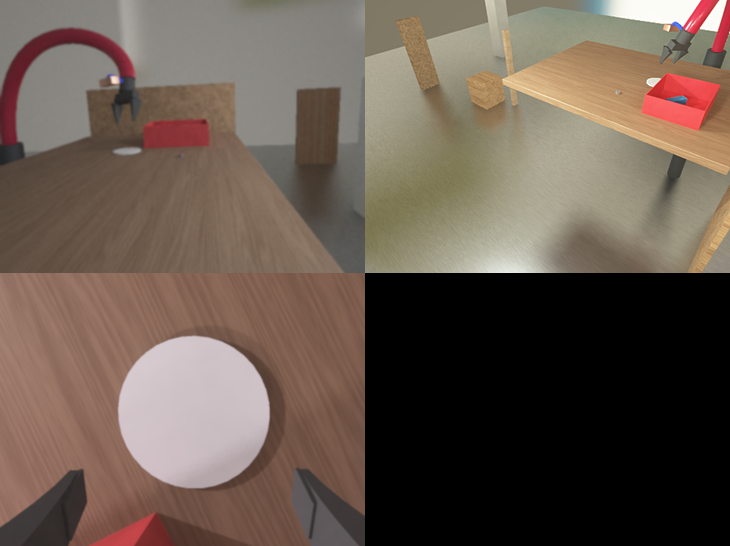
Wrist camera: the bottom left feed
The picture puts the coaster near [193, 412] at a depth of 20.7 cm.
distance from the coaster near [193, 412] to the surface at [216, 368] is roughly 2.8 cm
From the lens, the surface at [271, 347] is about 20.0 cm away.
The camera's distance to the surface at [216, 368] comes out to 20.3 cm.
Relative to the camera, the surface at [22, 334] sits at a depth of 22.6 cm.
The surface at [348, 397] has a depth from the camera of 19.6 cm.
